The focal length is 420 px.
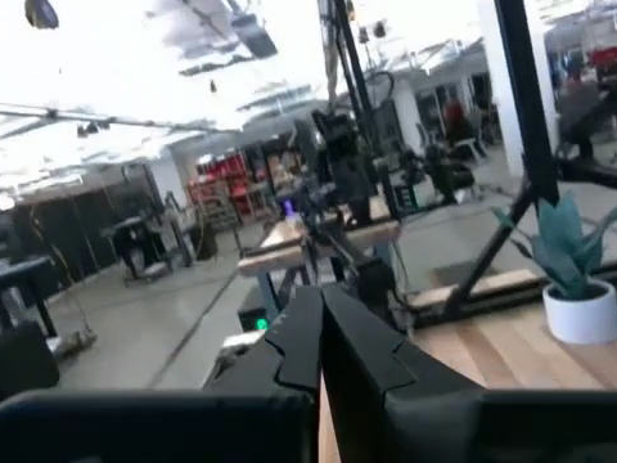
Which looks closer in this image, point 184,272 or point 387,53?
point 387,53

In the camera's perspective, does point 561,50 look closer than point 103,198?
Yes

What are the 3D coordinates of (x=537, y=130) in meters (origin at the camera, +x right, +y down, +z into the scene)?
(0.405, -0.178, 0.753)

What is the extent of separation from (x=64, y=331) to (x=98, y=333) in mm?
315

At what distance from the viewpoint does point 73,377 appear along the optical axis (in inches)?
129.66

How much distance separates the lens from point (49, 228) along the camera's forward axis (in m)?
4.491

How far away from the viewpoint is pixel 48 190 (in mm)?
4523

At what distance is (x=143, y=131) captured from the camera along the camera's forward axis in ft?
16.109

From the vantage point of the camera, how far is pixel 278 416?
3.5cm

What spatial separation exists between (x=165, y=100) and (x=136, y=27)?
1.144m

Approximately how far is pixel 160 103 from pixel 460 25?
3487 mm

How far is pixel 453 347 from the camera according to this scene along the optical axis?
76.2 centimetres

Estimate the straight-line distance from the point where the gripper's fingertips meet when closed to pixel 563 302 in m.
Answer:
0.690

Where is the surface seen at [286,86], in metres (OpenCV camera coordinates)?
(-0.268, -1.676, 4.830)

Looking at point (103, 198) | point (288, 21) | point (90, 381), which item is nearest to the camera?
point (90, 381)

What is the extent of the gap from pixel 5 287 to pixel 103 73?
230.3 centimetres

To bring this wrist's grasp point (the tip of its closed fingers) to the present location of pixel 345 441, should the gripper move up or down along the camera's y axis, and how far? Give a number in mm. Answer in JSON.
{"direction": "down", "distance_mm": 21}

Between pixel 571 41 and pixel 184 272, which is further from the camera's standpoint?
pixel 184 272

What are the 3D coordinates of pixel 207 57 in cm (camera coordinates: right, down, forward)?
(-113.7, -195.4, 462.2)

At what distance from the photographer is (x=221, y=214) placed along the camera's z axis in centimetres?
518.1

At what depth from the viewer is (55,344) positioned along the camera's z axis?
3773mm

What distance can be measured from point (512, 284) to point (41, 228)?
16.069 feet

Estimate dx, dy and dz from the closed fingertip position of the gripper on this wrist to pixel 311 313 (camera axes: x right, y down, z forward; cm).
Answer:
(-0.4, -0.3, -2.2)

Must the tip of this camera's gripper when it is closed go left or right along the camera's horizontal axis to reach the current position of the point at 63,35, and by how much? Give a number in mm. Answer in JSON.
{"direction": "left", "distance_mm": 2091}

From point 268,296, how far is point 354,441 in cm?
196.7

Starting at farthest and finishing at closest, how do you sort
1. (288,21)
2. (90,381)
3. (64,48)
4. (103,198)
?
(103,198), (288,21), (64,48), (90,381)

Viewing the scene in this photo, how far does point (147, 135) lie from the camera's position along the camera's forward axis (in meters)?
4.920
